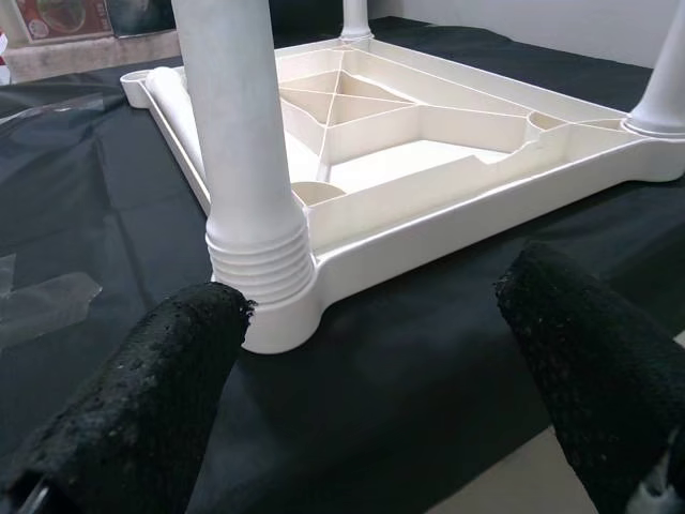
> Out of the spot at (138, 332) and the spot at (227, 252), which is closer in?
The spot at (138, 332)
> For the spot at (148, 482) and the spot at (272, 69), which is farther from the camera?
The spot at (272, 69)
> If I'm looking through this camera, how far away is the spot at (241, 420)? Answer in inches.
Roughly 7.9 in
> I want to know how far the spot at (652, 268) is from the camera. Answer in inches.
Roughly 10.6 in
> Depth estimate for the spot at (488, 202), please. Answer in inches.
Roughly 10.1 in
> Between the spot at (148, 482) and the spot at (227, 252), what's the distance? Answer in inches.
Roughly 5.1 in
> How much distance lies between the spot at (272, 69) and the spot at (138, 332), point to point? Answer in inches.
Roughly 4.7 in
> how far between the spot at (241, 420) and the spot at (652, 268)
Answer in inches.
Roughly 10.0 in
